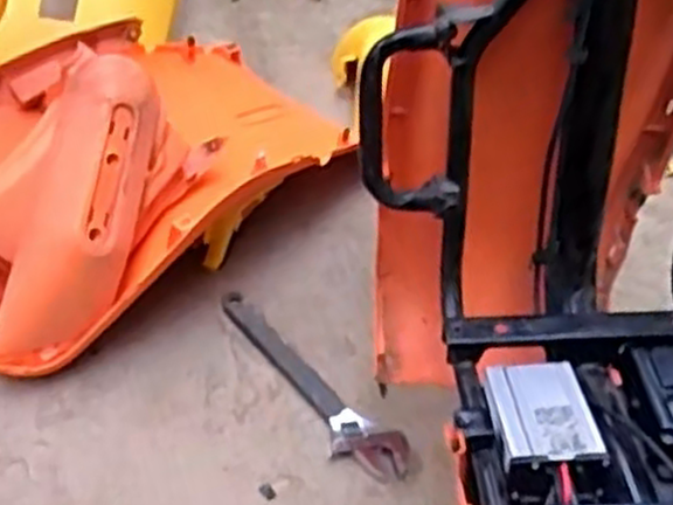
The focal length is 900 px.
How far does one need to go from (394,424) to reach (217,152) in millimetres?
372

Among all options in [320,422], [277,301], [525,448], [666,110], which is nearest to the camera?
[525,448]

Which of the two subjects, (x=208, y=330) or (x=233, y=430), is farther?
(x=208, y=330)

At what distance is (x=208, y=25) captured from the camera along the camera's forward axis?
5.239 ft

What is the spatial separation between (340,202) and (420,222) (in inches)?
12.38

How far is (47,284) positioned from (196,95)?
41.7 centimetres

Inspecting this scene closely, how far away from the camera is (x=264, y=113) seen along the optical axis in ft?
4.065

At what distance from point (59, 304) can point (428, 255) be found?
37.1 centimetres

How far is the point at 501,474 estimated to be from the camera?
643 millimetres

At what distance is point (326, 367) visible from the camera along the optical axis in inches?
37.93

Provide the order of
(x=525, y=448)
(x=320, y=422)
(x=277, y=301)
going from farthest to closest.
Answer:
(x=277, y=301), (x=320, y=422), (x=525, y=448)

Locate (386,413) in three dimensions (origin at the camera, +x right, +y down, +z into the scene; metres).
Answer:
(0.052, 0.170, 0.954)

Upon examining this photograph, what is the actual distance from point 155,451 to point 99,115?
348mm

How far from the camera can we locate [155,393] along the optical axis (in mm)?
928

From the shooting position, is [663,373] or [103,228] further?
[103,228]

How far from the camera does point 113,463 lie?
0.857 meters

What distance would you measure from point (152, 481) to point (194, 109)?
1.745 feet

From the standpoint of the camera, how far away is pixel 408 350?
0.887 meters

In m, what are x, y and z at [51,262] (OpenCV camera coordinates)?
(-0.286, 0.010, 0.890)

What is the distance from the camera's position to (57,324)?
2.933 feet

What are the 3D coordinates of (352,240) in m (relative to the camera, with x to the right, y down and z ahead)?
(0.020, -0.016, 1.168)

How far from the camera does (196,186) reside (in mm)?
1017

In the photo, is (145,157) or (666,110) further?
(145,157)
